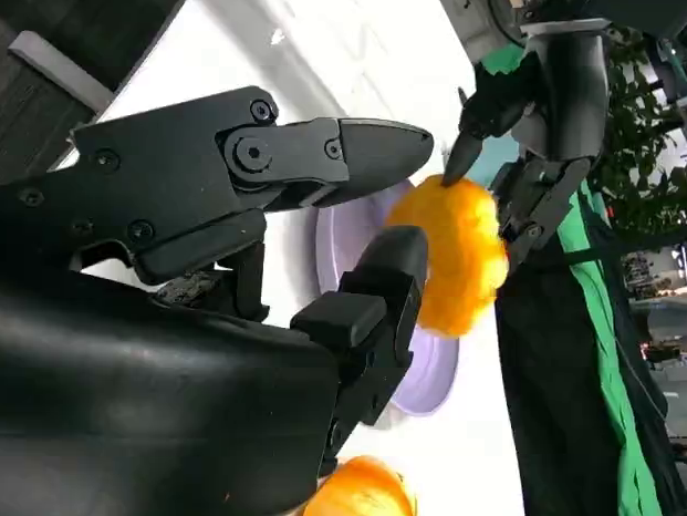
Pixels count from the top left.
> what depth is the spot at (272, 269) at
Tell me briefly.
I'd estimate 9.8 inches.
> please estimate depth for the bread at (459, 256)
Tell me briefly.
Close to 9.3 inches.
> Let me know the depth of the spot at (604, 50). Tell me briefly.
I'd estimate 8.3 inches.
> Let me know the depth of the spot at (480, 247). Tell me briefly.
Estimated at 9.2 inches.
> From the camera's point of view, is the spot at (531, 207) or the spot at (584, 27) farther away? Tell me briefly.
The spot at (531, 207) is further.
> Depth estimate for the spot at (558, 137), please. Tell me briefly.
About 8.6 inches from the camera.
